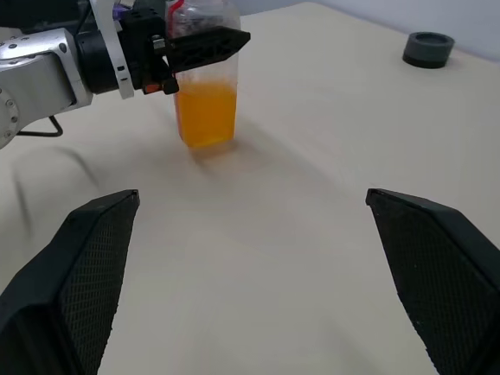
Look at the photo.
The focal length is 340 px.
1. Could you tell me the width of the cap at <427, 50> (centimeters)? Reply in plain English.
Edge to edge, the cap at <427, 50> spans 6.2 centimeters.
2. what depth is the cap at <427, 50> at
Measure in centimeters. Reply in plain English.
The cap at <427, 50> appears at a camera distance of 50.0 centimeters.
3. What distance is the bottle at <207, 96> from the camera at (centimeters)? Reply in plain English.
The distance from the camera to the bottle at <207, 96> is 32.1 centimeters.
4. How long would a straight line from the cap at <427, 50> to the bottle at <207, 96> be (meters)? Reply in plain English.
The cap at <427, 50> and the bottle at <207, 96> sit about 0.382 meters from each other.
